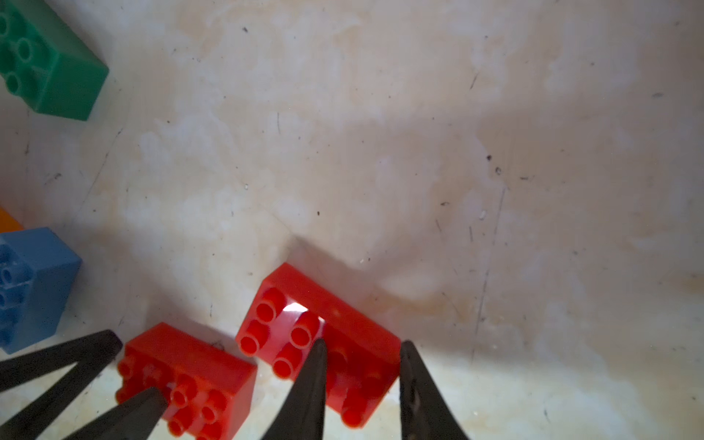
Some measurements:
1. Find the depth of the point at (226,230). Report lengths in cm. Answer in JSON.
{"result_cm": 12.8}
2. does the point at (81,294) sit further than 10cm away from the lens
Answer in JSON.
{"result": true}
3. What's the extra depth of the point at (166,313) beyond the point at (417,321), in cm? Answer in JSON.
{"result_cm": 2.9}
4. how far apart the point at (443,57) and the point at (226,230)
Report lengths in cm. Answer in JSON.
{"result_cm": 12.6}
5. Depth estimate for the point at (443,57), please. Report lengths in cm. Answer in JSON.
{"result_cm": 10.0}
